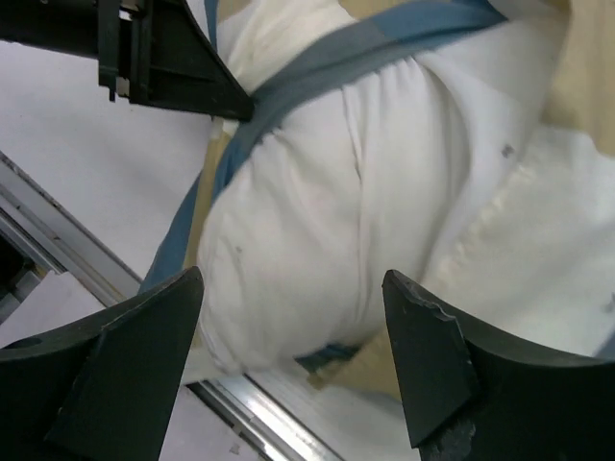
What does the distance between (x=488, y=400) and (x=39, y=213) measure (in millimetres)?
493

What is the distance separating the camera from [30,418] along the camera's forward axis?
0.06 m

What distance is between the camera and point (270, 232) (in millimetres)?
226

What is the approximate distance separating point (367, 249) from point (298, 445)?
215mm

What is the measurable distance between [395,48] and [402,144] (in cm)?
6.9

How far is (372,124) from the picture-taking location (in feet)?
0.75

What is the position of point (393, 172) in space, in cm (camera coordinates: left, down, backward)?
(-5.0, -3.8, -22.1)

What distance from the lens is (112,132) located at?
1.439 ft

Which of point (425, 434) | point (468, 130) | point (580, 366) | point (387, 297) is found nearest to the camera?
point (580, 366)

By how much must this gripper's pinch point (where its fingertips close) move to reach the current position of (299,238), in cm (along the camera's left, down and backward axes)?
(-0.1, -1.5, -7.2)

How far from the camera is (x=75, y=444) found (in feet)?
0.24

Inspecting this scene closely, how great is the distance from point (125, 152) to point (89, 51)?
22.7 cm

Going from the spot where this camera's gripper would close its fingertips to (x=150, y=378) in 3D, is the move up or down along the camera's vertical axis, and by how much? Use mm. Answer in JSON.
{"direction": "down", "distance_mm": 22}

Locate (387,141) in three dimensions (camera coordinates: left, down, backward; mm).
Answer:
(-48, -57, -225)

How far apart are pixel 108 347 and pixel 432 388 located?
0.248 ft

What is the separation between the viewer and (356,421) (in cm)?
33.1

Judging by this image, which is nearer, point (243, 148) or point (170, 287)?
point (170, 287)

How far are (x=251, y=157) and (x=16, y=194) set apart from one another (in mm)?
348

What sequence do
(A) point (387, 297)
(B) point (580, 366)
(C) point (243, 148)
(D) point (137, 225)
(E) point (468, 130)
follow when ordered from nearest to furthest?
(B) point (580, 366), (A) point (387, 297), (E) point (468, 130), (C) point (243, 148), (D) point (137, 225)

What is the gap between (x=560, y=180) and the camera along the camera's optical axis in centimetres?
17.5

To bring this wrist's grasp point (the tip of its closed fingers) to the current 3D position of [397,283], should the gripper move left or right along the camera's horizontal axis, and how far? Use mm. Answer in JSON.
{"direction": "right", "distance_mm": 37}

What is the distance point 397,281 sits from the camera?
0.13 meters

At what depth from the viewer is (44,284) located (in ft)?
1.29

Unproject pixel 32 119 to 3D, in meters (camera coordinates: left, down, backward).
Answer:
(0.337, -0.143, -0.454)

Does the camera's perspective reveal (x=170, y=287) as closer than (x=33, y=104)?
Yes

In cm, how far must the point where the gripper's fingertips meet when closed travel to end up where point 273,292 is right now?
7.2

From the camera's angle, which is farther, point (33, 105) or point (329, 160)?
point (33, 105)
